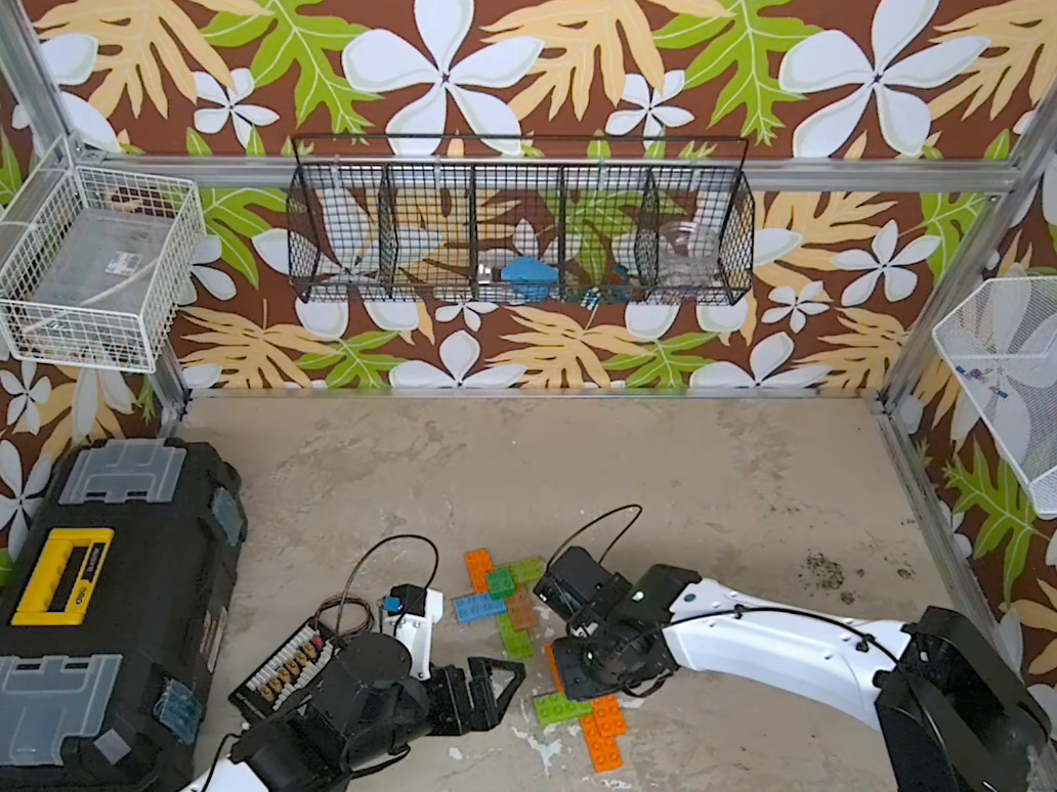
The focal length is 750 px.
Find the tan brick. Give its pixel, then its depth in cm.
(522, 619), 95.5 cm
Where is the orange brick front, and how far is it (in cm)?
(479, 563), 101.1 cm
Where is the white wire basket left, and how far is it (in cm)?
(86, 268), 86.7 cm
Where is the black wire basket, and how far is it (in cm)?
(627, 220), 99.3 cm
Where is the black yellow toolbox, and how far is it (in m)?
(114, 612), 0.793 m
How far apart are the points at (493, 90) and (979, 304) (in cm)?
73.7
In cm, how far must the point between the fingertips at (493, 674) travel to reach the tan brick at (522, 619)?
16.3
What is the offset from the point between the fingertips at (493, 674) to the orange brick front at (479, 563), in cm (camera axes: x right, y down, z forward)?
-1.9, -9.2, 21.3
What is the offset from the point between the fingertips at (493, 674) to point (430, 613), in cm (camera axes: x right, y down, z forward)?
-6.1, -7.6, -5.7
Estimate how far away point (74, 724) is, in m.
0.706
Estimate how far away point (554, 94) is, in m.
0.890
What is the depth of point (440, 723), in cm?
71.2
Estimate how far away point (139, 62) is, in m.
0.865
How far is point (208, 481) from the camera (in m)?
0.927
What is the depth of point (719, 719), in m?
0.905
